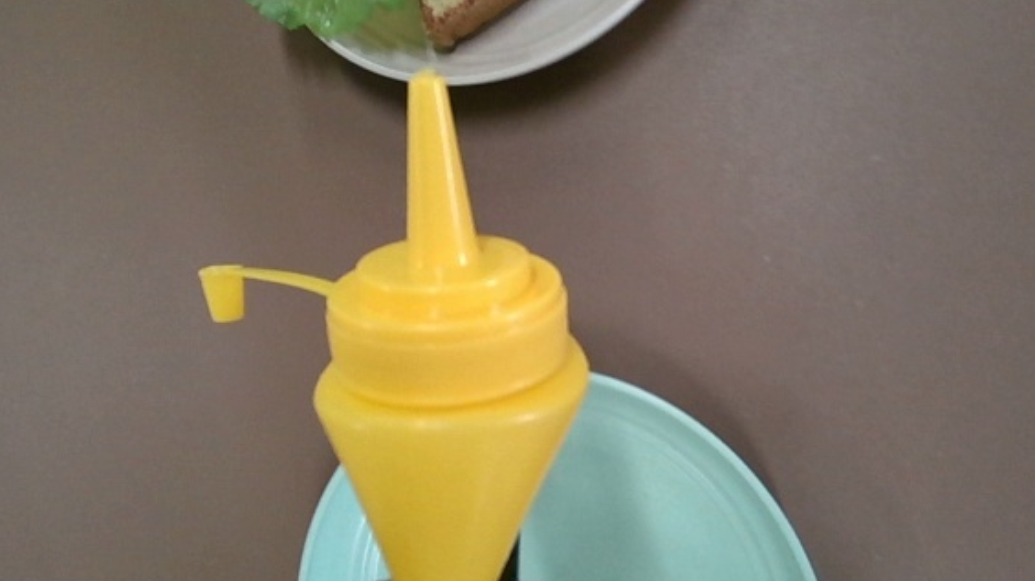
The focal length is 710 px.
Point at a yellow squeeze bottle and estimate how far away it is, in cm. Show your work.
Location: (453, 383)
Edges: (339, 458), (570, 339)
Size in the image = √((570 − 339)² + (458 − 339)²) = 260 px
Real size ≈ 3.9 cm
Depth = focal length × real size ÷ size in the image = 710 × 3.9 ÷ 260 = 10.7 cm
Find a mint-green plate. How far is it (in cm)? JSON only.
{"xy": [653, 521], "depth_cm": 25.9}
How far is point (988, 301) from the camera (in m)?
0.24
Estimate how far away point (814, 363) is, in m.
0.25
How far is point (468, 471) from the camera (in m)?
0.10
